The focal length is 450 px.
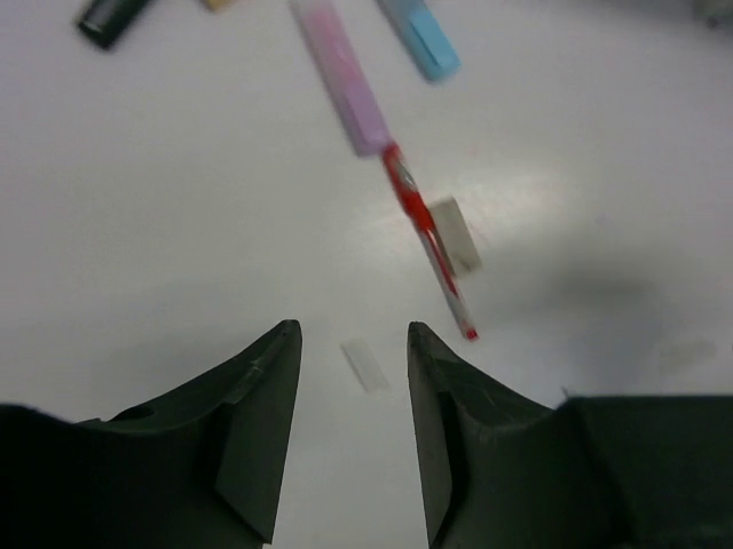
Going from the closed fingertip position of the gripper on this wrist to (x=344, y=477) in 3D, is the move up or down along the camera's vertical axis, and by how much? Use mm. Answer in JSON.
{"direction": "down", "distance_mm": 122}

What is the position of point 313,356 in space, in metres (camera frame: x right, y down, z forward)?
(-0.039, 0.053, 0.308)

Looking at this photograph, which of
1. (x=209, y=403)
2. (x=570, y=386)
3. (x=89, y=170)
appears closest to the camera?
(x=209, y=403)

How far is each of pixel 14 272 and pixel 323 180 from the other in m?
0.208

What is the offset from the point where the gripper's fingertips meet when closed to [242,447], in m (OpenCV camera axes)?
(-0.018, 0.015, -0.066)

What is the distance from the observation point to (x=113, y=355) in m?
0.293

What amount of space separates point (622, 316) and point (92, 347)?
1.234ft

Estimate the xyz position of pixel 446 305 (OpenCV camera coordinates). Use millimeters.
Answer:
(54, 18, 319)

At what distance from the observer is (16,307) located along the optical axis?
0.285 meters

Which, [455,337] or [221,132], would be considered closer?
[221,132]

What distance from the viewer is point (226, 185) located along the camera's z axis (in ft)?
0.980

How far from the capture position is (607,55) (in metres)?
0.330

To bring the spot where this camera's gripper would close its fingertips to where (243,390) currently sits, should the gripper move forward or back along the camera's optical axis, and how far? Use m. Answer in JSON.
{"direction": "back", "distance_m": 0.062}

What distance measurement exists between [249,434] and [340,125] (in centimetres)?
25.8

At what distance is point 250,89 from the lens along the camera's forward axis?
299 mm

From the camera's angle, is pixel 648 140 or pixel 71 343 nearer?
pixel 71 343

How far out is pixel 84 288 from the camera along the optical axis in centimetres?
28.9

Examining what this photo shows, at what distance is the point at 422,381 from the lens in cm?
10.4

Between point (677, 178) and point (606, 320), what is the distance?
123mm

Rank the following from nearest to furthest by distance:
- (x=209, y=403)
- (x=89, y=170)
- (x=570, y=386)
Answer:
(x=209, y=403), (x=89, y=170), (x=570, y=386)

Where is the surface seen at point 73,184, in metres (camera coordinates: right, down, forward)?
(-0.192, -0.062, 0.287)

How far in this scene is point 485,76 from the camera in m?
0.319

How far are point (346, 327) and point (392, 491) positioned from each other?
122mm

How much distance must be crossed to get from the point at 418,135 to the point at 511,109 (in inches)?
2.83

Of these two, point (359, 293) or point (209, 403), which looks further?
point (359, 293)

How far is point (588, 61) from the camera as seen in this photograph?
12.91 inches

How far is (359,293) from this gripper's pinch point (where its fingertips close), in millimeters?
162
